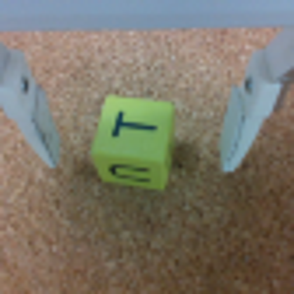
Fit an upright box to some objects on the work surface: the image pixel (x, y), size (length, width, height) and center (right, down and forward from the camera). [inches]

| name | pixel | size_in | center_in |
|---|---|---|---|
| yellow-green letter cube | [131, 145] | [2.4, 1.5, 1.4] | [-0.1, -0.5, 7.8] |

